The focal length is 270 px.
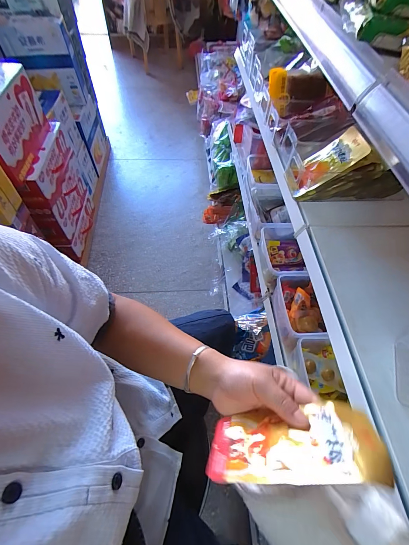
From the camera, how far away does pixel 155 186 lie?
1703 mm

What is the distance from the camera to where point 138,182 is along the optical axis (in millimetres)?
1729

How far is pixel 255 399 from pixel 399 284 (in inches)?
14.18

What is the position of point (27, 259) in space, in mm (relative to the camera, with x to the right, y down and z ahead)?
(-154, -12, 239)

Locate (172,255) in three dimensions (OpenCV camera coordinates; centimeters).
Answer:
(-16.1, -8.6, 137.6)

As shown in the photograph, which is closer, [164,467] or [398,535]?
[398,535]

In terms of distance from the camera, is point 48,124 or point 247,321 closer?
point 247,321

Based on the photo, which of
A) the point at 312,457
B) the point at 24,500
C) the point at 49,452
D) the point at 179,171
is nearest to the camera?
the point at 24,500

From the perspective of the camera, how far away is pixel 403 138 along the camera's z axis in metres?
0.284

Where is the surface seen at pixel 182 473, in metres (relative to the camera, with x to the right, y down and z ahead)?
(-0.037, 0.336, 0.460)

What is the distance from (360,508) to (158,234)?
1332 mm

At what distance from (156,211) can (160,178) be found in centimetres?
30.1

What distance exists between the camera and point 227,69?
65.73 inches

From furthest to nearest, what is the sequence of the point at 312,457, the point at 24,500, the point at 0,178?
the point at 0,178
the point at 312,457
the point at 24,500

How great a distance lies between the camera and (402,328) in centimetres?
41.8

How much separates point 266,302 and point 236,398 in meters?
0.481

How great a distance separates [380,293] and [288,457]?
33.7 cm

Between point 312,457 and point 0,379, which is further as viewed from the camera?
point 312,457

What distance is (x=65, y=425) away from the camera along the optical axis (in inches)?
8.57

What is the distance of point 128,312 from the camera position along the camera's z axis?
1.258ft

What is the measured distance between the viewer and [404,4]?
31.5 centimetres

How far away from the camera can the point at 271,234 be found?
2.673 ft

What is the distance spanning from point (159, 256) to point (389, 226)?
1.008 metres
